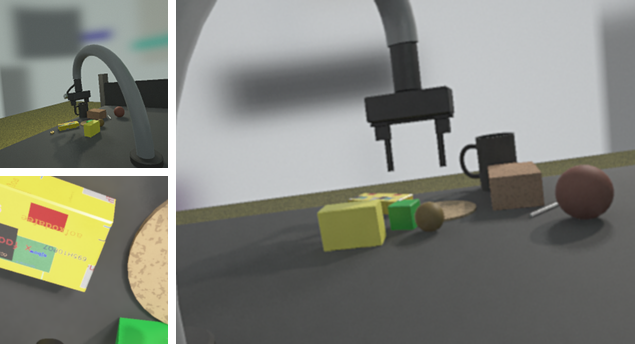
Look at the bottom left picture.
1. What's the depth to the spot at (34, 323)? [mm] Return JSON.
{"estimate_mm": 227}
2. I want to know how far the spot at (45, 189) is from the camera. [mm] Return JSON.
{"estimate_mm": 152}
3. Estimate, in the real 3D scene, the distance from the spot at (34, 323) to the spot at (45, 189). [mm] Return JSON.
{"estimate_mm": 105}
